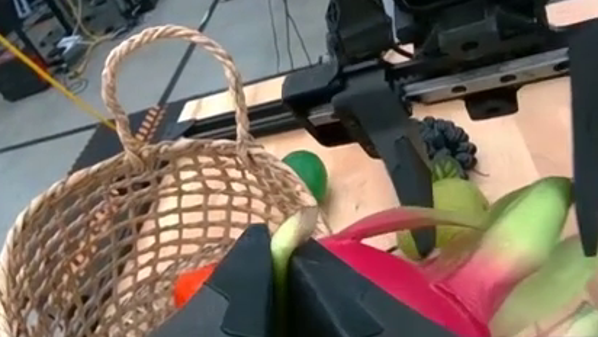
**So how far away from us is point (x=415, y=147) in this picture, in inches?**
8.4 in

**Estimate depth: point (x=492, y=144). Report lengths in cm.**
60.0 cm

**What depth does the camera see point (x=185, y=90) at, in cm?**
313.4 cm

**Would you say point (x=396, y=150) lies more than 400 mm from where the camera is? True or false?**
False

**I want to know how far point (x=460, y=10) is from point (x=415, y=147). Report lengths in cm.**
6.1 cm

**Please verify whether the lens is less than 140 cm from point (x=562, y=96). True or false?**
True

